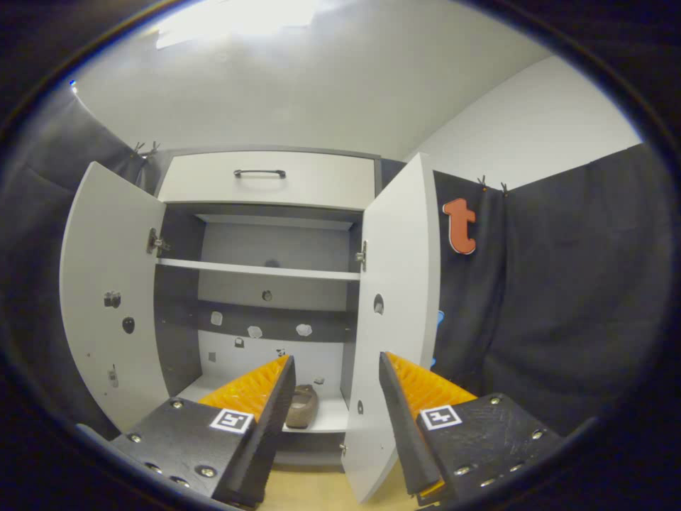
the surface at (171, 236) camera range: 469 mm
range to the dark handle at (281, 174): 467 mm
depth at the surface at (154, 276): 395 mm
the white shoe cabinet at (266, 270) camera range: 444 mm
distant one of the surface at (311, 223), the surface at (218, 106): the surface at (218, 106)
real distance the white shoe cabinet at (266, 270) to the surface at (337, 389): 552 mm
